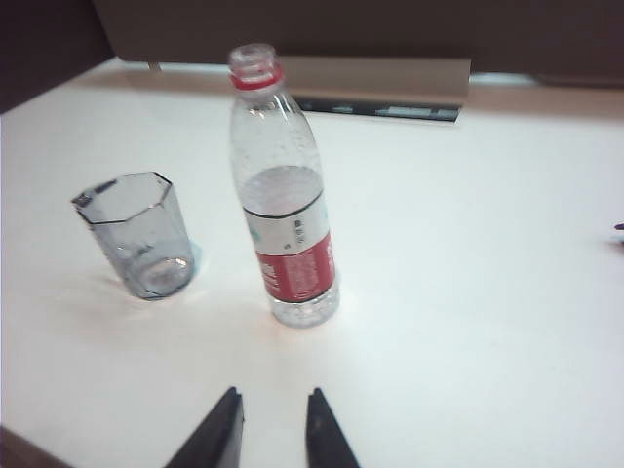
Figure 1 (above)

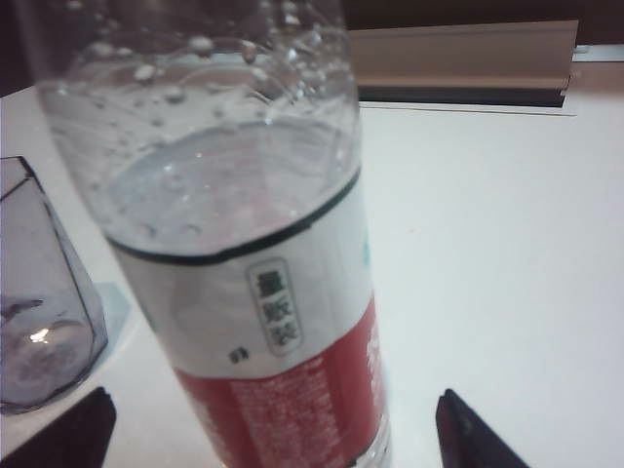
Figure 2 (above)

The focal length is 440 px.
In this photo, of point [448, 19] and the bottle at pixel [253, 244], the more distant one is point [448, 19].
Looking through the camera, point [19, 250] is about 183 mm away.
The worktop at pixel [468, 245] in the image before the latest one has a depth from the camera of 433 mm.
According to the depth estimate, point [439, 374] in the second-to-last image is 330 mm from the camera.
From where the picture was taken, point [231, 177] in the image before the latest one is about 594 mm away.
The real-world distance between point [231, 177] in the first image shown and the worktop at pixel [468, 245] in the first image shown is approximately 319 mm.
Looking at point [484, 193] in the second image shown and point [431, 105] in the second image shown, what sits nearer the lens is point [484, 193] in the second image shown.
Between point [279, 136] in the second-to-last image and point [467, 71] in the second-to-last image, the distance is 501 mm.
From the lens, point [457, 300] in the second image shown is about 232 mm away.
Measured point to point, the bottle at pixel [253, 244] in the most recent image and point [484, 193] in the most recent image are 264 mm apart.
